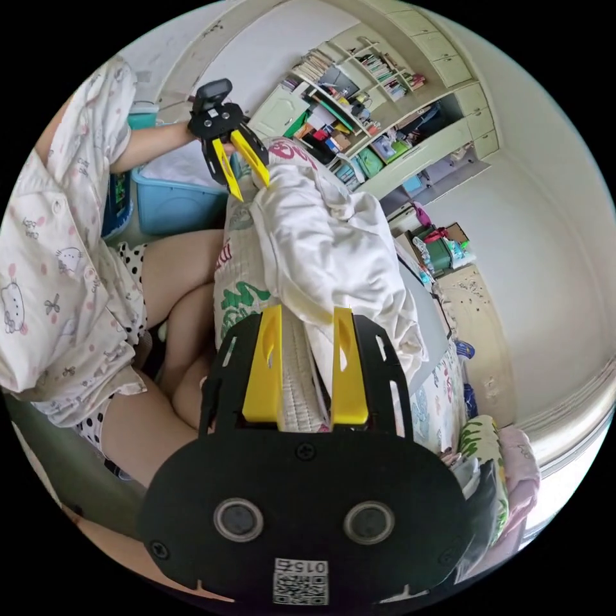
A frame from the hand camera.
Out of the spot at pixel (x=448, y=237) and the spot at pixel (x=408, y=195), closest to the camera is the spot at pixel (x=448, y=237).
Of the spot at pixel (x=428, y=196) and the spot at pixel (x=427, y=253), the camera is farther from the spot at pixel (x=428, y=196).
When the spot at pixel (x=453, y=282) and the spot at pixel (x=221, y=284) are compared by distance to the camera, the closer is the spot at pixel (x=221, y=284).
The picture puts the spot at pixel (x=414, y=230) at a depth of 2.3 meters.
